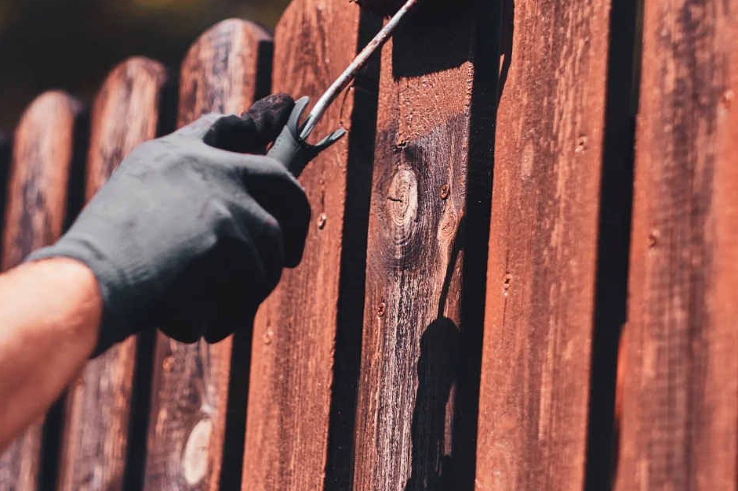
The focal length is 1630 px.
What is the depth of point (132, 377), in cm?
116.5
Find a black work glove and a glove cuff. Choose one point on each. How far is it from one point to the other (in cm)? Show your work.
Black work glove: pixel (193, 227), depth ≈ 87.8 cm
Glove cuff: pixel (103, 278), depth ≈ 84.6 cm
Difference in the image plane ≈ 5.1 cm
Depth difference = 87.8 - 84.6 = 3.2 cm
Straight-line distance = √(difference in the image plane² + depth difference²) = √(5.1² + 3.2²) = 6.0 cm
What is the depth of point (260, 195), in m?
0.91
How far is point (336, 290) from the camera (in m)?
1.00
